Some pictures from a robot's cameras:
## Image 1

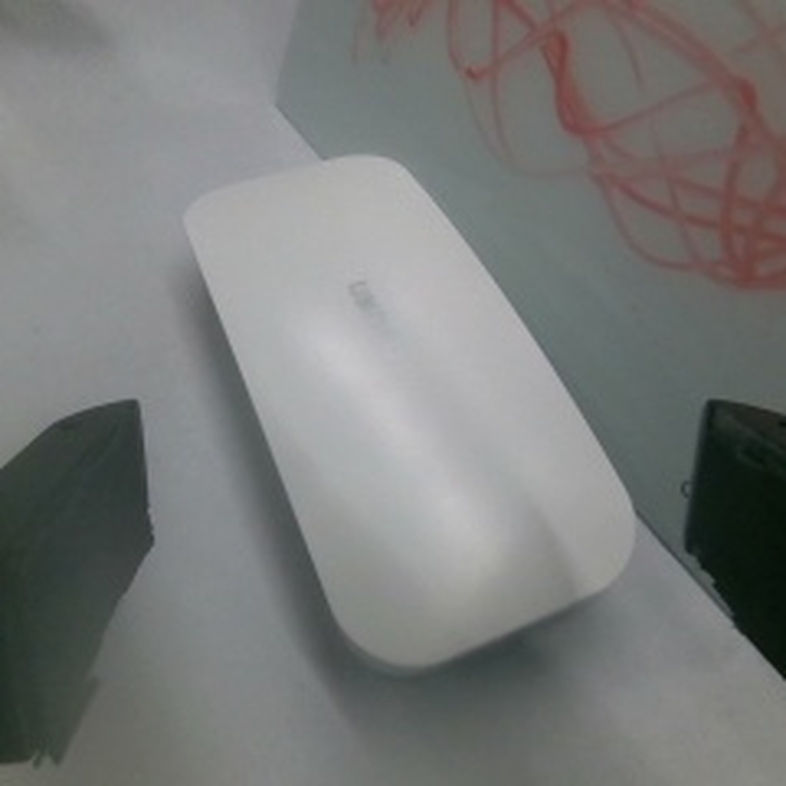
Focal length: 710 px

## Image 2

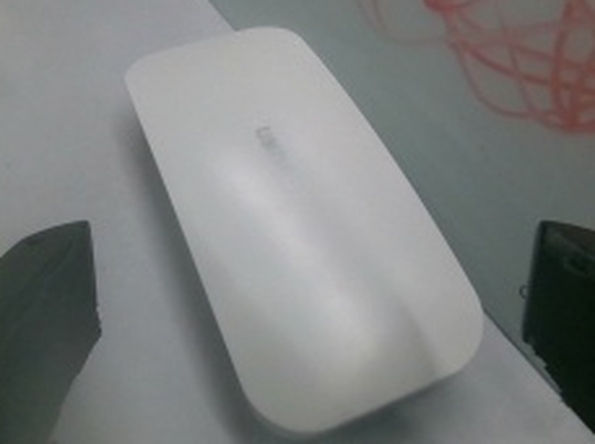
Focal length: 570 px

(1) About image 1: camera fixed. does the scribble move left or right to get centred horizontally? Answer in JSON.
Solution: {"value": "left"}
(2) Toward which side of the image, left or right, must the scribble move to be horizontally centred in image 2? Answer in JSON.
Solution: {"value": "left"}
